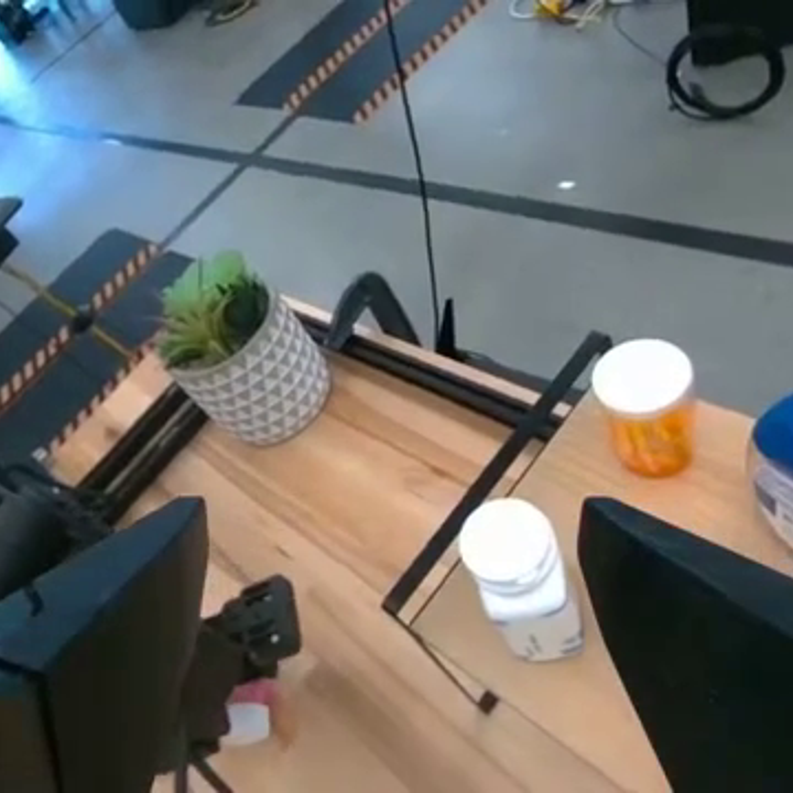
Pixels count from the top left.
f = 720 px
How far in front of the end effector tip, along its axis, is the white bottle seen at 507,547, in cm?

Around 16.9 cm forward.

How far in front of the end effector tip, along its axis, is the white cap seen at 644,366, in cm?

Around 24.1 cm forward.

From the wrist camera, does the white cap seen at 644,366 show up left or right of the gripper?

Should be right.

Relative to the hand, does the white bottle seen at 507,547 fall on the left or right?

From what I can see, right.

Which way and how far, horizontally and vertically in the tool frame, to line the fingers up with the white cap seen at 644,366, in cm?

Shift 14.3 cm right and 5.2 cm down.

